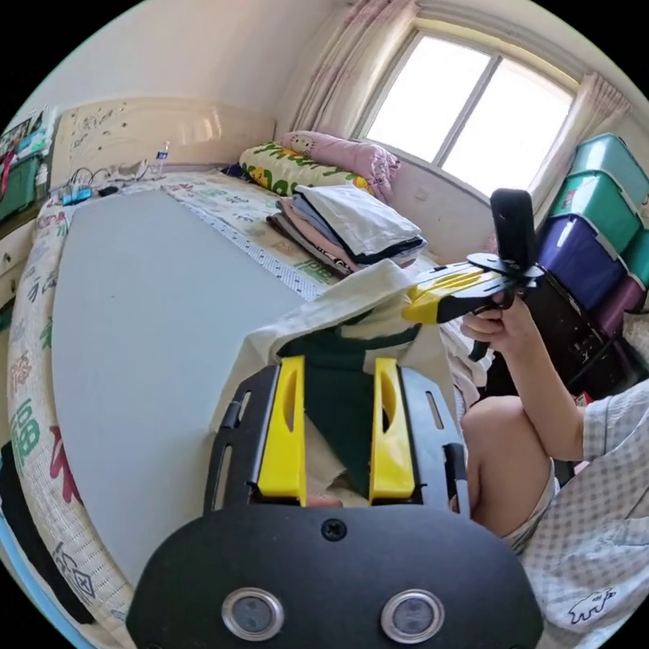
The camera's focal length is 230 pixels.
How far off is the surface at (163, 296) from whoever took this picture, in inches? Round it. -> Around 13in.
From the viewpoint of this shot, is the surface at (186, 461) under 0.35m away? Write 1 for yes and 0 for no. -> 1
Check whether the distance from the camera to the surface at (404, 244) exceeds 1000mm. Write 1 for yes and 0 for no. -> 0
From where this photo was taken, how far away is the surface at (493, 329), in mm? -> Its depth is about 214mm.
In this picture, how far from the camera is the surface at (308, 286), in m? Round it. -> I'd estimate 0.50m.
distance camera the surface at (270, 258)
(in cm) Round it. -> It's roughly 56cm from the lens.
